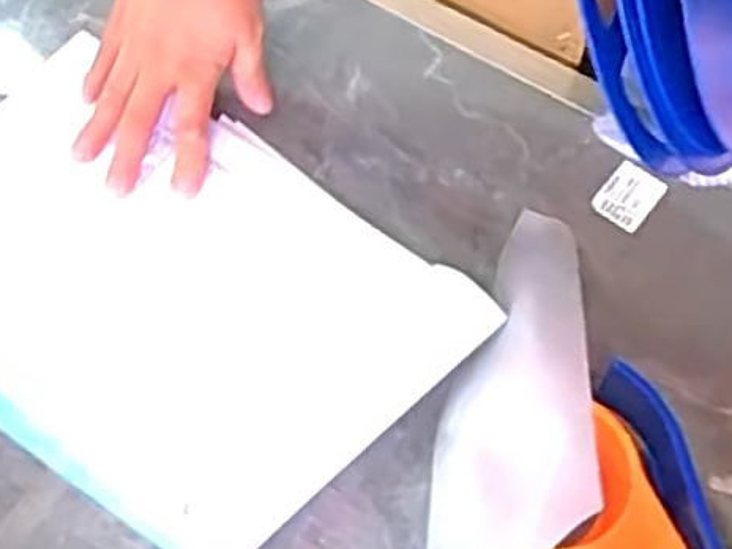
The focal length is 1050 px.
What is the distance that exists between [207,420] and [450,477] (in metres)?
0.14

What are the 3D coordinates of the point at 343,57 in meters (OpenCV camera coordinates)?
(-0.015, -0.140, 0.670)

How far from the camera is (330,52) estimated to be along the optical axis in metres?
0.67

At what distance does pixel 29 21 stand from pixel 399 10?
0.24m

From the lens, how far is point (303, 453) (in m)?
0.54

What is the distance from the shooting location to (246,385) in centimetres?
57.1

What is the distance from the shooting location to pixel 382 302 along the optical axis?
0.59 m

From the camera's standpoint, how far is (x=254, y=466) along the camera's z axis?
542mm

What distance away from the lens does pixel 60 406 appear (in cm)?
57.4

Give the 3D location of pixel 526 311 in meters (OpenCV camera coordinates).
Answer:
(0.083, 0.018, 0.551)

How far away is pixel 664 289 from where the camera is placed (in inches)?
23.48

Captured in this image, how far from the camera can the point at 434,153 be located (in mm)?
648

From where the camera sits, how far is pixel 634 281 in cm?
60.0

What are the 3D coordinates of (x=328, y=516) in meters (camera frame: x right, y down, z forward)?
(-0.020, 0.125, 0.554)
